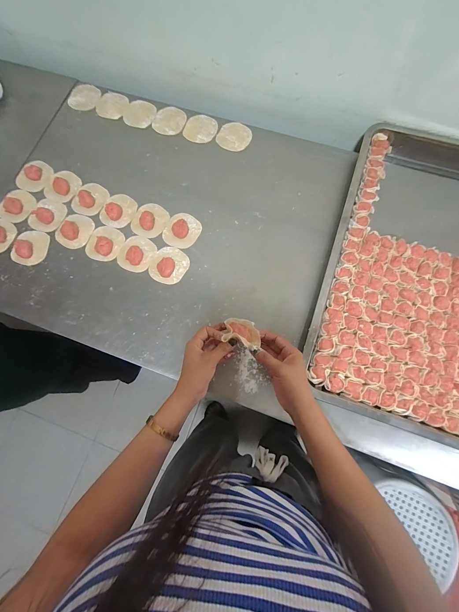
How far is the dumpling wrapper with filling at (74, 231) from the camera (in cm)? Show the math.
Opposite edges: (84, 216), (65, 247)
True size ≈ 8.1 cm
Size in the image = sqrt((84 - 65)^2 + (247 - 216)^2) = 36 px
Focal length ≈ 270 px
Depth = focal length * true size / size in the image = 270 * 8.1 / 36 = 60.8 cm
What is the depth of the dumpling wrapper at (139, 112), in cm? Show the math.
Opposite edges: (126, 109), (152, 120)
True size ≈ 7.2 cm
Size in the image = sqrt((152 - 126)^2 + (120 - 109)^2) = 28 px
Depth = focal length * true size / size in the image = 270 * 7.2 / 28 = 69.4 cm
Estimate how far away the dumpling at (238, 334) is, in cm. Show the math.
Opposite edges: (221, 337), (260, 337)
True size ≈ 6.4 cm
Size in the image = 260 - 221 = 39 px
Depth = focal length * true size / size in the image = 270 * 6.4 / 39 = 44.3 cm
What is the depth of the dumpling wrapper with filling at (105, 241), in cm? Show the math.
Opposite edges: (113, 228), (96, 260)
True size ≈ 7.9 cm
Size in the image = sqrt((113 - 96)^2 + (260 - 228)^2) = 36 px
Depth = focal length * true size / size in the image = 270 * 7.9 / 36 = 59.2 cm
